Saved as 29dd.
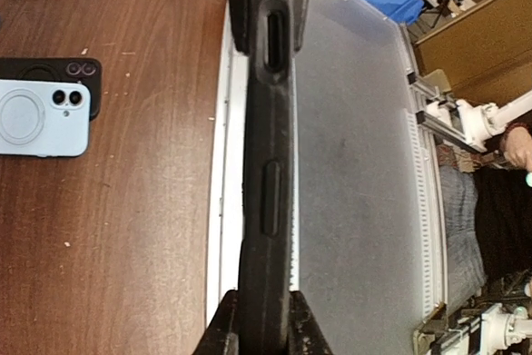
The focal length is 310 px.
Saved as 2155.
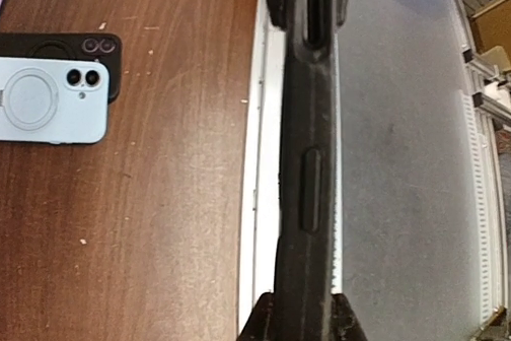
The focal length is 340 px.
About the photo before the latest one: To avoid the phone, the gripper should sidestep right.
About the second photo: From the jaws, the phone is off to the left as seen in the photo.
